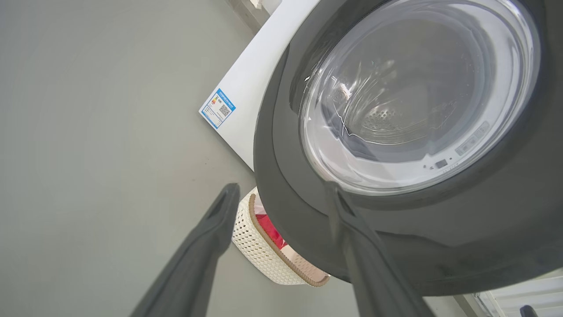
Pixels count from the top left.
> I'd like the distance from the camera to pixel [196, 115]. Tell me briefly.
Approximately 27.0 inches.
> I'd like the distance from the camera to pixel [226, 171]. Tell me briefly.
Approximately 26.7 inches.
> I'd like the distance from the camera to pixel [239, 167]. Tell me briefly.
Approximately 28.6 inches.
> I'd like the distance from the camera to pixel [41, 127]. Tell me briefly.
Approximately 15.1 inches.
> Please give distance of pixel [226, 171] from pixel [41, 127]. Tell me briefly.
Somewhere around 16.4 inches.
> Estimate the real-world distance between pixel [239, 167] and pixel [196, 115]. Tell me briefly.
8.4 inches or so.
